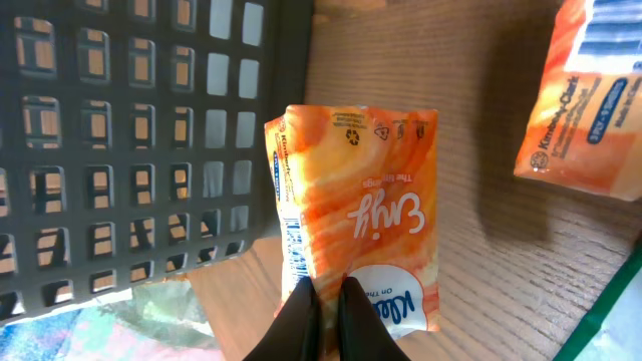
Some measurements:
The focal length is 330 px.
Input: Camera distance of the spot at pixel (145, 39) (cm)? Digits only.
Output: 18.4
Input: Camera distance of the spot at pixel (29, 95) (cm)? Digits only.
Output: 15.5
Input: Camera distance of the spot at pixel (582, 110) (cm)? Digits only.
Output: 7.1
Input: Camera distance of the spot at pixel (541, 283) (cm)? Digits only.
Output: 12.4
